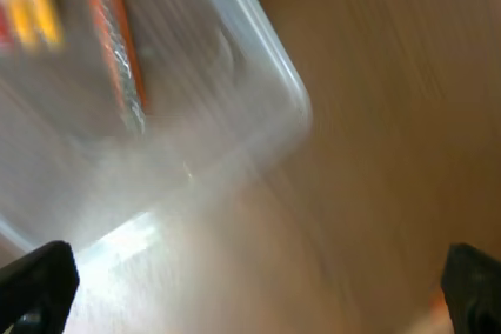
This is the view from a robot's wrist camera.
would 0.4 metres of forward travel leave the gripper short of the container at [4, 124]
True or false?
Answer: false
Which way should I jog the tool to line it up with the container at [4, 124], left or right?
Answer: left
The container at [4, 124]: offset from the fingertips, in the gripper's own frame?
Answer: left by 0.186 metres; down by 0.047 metres; forward by 0.179 metres
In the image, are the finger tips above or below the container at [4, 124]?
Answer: below
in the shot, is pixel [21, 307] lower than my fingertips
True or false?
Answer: true
